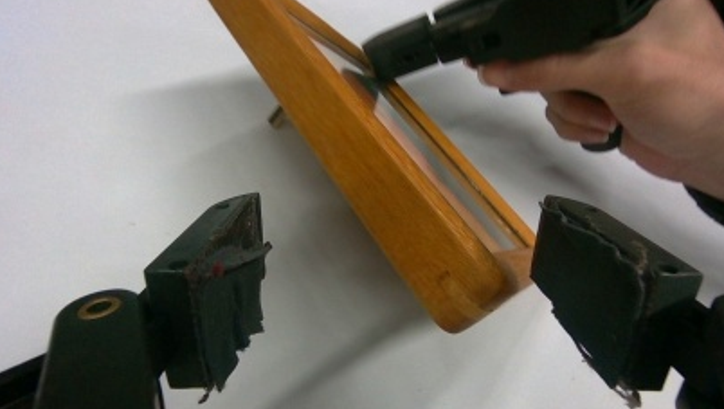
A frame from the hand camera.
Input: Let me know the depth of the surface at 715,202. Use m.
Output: about 0.220 metres
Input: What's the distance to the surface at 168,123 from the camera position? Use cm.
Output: about 21.5 centimetres
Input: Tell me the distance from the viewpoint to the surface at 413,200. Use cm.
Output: about 9.6 centimetres
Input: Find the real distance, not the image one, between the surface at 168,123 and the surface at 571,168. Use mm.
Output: about 263 millimetres
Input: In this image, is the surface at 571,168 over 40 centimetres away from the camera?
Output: no
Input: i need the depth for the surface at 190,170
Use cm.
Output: about 20.0 centimetres
